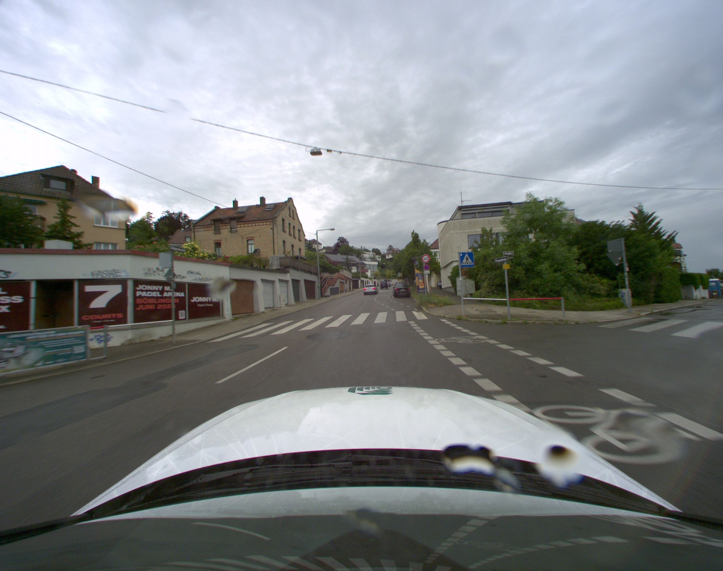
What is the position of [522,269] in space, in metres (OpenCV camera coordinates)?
(10.54, -0.99, 18.23)

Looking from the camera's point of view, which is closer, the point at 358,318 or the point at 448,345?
the point at 448,345

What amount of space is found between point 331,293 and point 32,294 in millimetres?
32082

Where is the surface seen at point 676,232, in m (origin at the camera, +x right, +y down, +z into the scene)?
(34.32, -5.60, 29.97)

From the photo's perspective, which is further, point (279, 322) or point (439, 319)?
point (279, 322)

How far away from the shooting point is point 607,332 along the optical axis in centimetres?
827

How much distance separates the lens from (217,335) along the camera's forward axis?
37.0 ft

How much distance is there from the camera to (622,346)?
6.19m

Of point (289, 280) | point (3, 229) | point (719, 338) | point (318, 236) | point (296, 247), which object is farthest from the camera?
point (296, 247)

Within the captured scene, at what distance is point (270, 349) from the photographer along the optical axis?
759cm

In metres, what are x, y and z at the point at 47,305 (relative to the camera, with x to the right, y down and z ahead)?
(-11.53, 0.79, 9.77)

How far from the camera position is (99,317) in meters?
9.90

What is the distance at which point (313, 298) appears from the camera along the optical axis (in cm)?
3311

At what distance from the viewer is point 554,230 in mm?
16938

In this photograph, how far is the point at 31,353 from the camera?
636 cm

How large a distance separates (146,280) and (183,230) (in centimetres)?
7612

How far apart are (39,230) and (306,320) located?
15.5 meters

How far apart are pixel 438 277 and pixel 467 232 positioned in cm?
1657

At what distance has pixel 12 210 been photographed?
12.7m

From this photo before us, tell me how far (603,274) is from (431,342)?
19.0 metres

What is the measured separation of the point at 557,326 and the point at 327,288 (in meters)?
31.3

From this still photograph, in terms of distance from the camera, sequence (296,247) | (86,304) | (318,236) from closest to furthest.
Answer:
(86,304) < (318,236) < (296,247)

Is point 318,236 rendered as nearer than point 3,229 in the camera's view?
No
